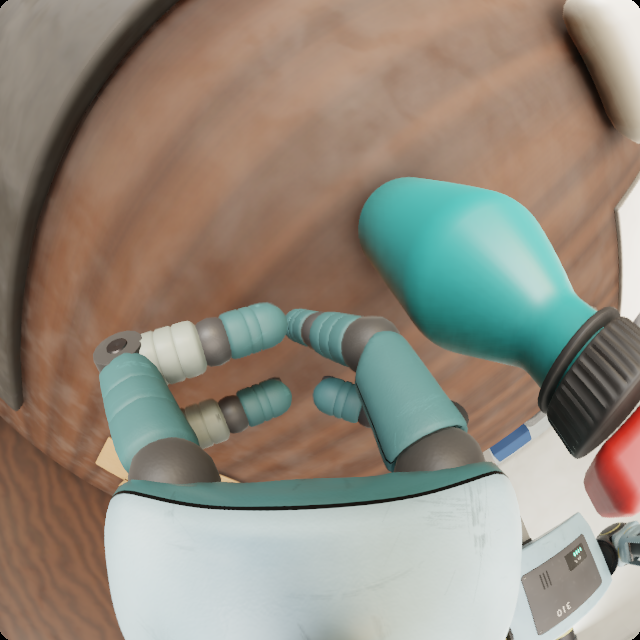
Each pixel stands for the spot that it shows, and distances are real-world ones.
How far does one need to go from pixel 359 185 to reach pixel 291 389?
0.464 feet

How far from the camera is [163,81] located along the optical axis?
0.265ft

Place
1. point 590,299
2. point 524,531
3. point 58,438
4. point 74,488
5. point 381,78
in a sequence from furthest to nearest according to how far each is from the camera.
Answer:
point 524,531
point 74,488
point 58,438
point 590,299
point 381,78

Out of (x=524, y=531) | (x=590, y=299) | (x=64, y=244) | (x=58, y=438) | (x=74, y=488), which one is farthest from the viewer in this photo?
(x=524, y=531)

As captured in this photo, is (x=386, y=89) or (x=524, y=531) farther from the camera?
(x=524, y=531)

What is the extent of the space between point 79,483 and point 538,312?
631 millimetres

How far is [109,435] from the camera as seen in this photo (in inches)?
8.57

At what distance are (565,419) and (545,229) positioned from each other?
17.8 centimetres

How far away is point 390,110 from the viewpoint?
10.2cm

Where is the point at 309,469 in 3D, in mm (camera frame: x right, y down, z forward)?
(-11, 159, 257)

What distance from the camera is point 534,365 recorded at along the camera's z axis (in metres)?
0.044

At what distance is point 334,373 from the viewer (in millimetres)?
185

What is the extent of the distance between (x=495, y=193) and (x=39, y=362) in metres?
0.353

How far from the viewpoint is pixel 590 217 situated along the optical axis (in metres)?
0.131

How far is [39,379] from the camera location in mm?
172

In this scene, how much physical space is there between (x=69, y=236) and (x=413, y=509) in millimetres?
209

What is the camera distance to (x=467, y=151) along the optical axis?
113mm

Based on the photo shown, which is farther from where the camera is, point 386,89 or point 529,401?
point 529,401

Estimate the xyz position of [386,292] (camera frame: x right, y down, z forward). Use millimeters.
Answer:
(39, -16, 155)

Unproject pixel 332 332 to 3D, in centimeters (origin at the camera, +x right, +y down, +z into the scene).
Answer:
(0.4, 0.4, 8.7)

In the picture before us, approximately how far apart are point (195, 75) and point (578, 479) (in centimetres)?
324.0

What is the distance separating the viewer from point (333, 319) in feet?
0.300

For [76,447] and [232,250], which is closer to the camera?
[232,250]
